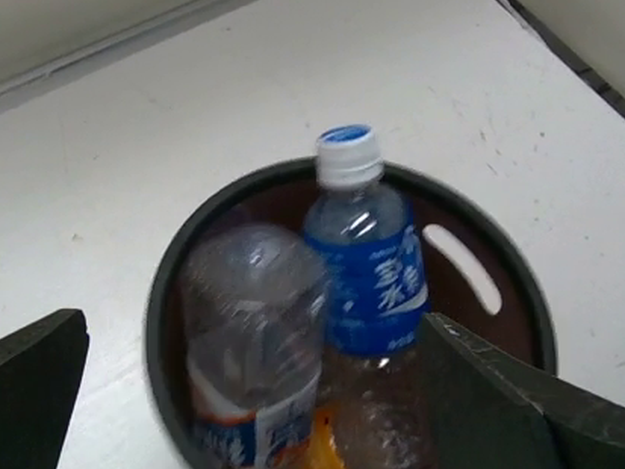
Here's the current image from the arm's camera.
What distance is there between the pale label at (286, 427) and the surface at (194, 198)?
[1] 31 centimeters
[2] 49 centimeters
[1] 31 centimeters
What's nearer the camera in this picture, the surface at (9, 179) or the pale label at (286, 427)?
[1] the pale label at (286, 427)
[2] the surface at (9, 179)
[1] the pale label at (286, 427)
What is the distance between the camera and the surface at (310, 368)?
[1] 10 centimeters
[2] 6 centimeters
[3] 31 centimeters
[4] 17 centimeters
[3] 31 centimeters
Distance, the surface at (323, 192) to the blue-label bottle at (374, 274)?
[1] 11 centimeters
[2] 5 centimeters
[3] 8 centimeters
[2] 5 centimeters
